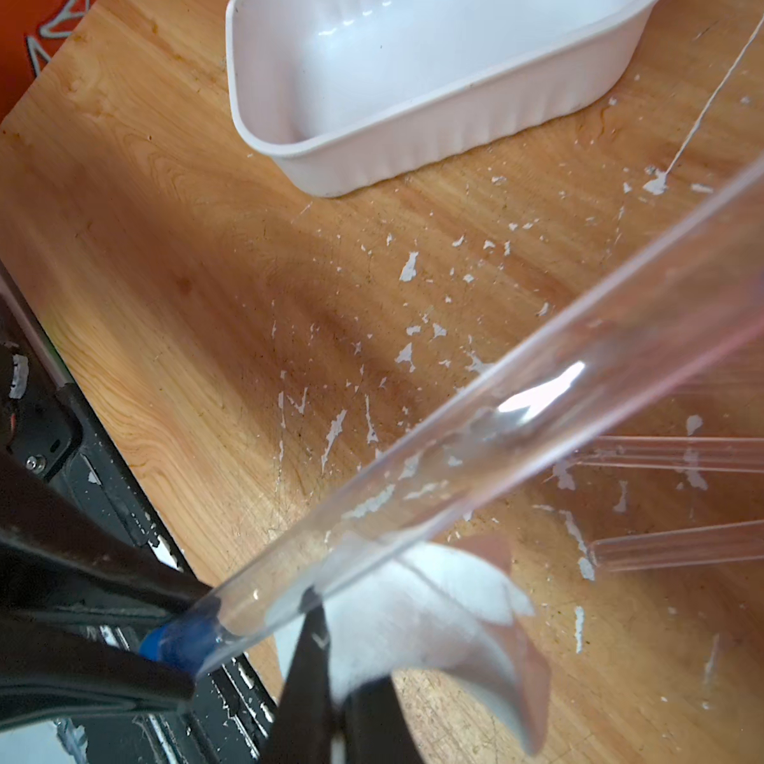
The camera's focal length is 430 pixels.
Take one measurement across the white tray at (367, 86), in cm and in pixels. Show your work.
Actual size ≈ 22.1 cm
Opposite edges: (230, 98), (597, 98)
Size in pixels = 597 - 230 = 367 px
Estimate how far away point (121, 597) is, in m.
0.112
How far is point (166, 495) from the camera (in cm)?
29.8
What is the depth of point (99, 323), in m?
0.357
